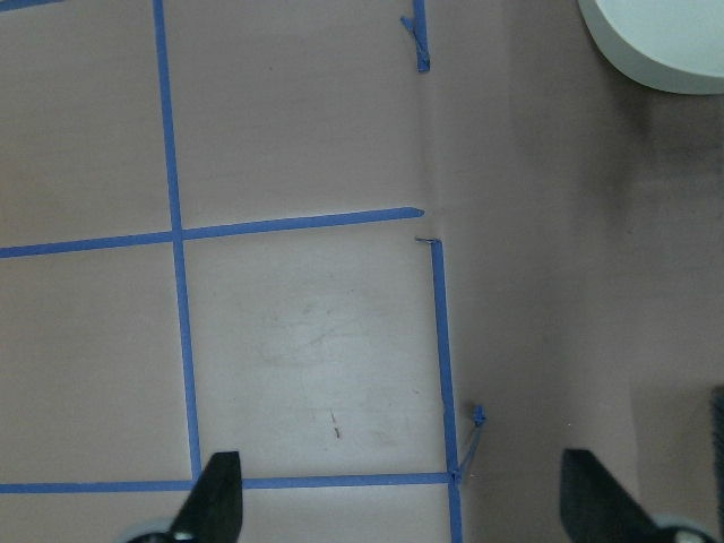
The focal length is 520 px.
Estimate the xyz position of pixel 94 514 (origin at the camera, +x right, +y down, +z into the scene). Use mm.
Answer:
(-266, 236, 514)

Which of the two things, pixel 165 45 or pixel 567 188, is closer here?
pixel 567 188

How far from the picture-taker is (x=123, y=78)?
496mm

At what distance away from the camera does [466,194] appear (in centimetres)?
45.8

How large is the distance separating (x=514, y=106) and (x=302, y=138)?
0.187 meters

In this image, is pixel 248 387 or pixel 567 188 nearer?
pixel 567 188

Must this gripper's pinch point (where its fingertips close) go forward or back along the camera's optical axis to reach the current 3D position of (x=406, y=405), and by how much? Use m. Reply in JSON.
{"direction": "forward", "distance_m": 0.310}

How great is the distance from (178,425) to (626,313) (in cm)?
41.7

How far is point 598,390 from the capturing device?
0.448 meters

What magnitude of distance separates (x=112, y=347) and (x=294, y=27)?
0.346 m

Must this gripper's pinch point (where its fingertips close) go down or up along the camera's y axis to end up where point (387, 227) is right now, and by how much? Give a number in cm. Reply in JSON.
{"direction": "up", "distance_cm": 9.8}

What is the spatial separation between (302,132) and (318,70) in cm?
5.7

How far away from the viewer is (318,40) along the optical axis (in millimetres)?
471

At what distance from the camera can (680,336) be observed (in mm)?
438

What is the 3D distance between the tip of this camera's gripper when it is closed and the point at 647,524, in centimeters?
6.8

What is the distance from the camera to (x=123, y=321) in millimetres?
503

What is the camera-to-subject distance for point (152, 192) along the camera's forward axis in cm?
49.6

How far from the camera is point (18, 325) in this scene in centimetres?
51.8

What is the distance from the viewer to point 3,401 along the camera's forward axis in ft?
1.715

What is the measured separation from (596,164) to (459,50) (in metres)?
0.153

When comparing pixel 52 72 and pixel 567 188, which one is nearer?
pixel 567 188

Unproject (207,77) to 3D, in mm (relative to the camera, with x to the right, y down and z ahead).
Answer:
(-145, -182, 485)

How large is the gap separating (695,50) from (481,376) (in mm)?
323

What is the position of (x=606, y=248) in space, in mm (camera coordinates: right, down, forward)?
(205, -22, 444)

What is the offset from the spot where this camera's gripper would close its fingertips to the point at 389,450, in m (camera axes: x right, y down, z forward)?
(0.010, 0.103, 0.314)
